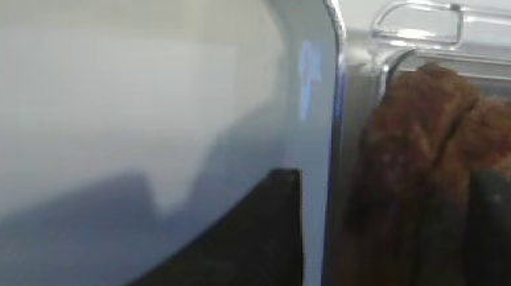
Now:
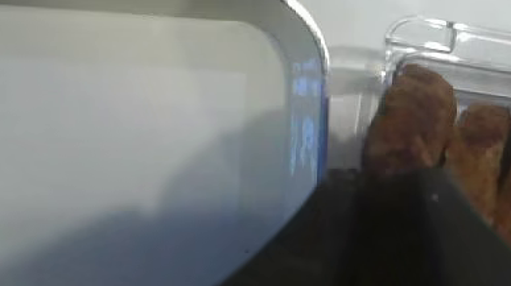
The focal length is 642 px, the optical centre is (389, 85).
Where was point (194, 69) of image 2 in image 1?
[172, 41]
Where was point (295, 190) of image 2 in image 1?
hidden
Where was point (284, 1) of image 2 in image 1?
out of view
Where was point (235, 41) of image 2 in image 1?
[224, 7]
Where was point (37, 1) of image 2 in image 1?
out of view
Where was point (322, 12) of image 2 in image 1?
out of view
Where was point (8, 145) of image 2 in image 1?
out of view
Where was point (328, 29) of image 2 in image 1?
out of view
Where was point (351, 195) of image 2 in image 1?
on the gripper
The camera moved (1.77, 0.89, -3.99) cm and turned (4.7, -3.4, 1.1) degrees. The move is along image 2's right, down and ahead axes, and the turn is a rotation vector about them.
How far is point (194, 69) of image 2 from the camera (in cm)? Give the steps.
In image 1: (172, 41)
Lens distortion: small
Without the rotation = (172, 41) rotated by (-4.7, 3.4, -1.1) degrees = (214, 98)
Disparity in y = 98 − 69 = 29 px
Pixels from centre = 98 − 85 = 13 px
Depth = (focal length × move down − pixels from centre × move ahead) ÷ disparity = (642 × 0.89 − 13 × (-3.99)) ÷ 29 = (571.38 − (-51.87)) ÷ 29 = 623.25 ÷ 29 = 21.5 cm
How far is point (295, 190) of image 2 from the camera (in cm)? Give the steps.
In image 1: hidden, so can't triangulate
Depth ≈ 22.4 cm
